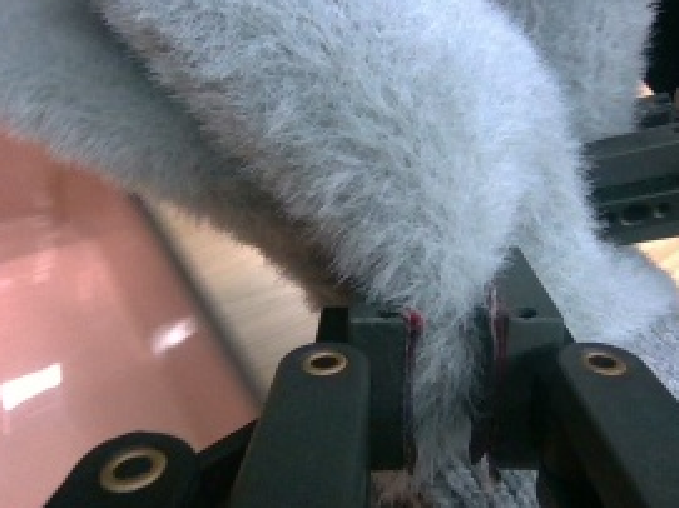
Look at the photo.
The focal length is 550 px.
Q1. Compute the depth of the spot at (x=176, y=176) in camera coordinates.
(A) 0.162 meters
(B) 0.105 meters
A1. (B) 0.105 meters

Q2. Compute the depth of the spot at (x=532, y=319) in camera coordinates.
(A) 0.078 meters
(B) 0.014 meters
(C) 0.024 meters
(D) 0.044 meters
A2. (A) 0.078 meters

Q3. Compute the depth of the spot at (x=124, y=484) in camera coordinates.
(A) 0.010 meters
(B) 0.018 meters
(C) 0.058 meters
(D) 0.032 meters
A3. (C) 0.058 meters

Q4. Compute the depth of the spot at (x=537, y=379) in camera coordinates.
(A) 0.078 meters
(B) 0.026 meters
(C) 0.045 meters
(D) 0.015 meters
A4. (A) 0.078 meters

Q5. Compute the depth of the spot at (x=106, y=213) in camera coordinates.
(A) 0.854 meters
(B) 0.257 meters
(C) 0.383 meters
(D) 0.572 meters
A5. (B) 0.257 meters

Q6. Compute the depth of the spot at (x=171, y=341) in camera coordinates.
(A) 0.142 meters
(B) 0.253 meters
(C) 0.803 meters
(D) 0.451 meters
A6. (B) 0.253 meters

